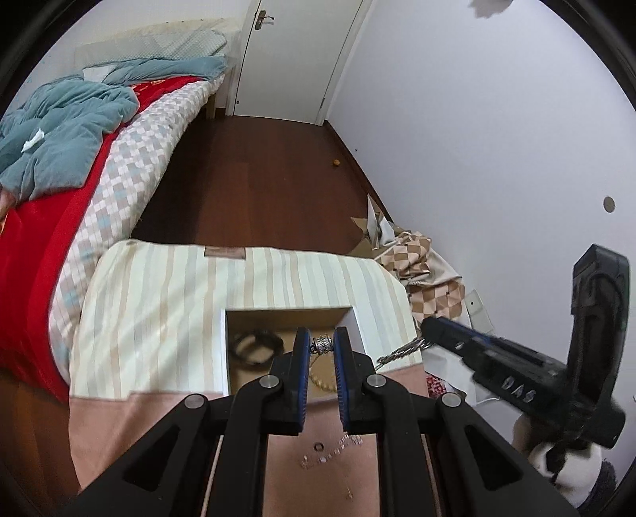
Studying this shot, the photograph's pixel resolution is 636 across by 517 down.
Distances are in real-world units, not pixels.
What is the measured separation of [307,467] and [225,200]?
1.142 m

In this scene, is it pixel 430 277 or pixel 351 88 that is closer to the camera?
pixel 430 277

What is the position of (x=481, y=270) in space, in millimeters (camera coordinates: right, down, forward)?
(595, 2, 752)

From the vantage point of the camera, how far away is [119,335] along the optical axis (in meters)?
0.252

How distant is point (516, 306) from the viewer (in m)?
0.611

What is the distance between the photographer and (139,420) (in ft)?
0.642

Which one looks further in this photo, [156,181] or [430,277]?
[430,277]

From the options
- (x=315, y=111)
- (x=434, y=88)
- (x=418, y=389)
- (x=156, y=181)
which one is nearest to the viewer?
(x=418, y=389)

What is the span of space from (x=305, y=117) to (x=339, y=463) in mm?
2406

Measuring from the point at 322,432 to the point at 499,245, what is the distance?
31.34 inches

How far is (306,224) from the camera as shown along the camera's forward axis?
1169 mm

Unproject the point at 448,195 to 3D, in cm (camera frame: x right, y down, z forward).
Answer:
(53.9, -31.2, 88.7)

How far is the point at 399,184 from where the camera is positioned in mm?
1189

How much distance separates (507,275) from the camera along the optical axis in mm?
649

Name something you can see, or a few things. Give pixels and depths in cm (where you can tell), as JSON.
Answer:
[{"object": "open white cardboard box", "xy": [222, 349], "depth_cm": 24.4}, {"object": "dark bracelet", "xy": [256, 343]}, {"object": "bed", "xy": [99, 166]}, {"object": "beige bead string", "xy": [324, 385]}]

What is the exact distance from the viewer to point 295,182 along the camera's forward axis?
1.354 meters

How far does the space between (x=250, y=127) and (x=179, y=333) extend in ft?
6.209

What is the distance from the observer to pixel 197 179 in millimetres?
1137
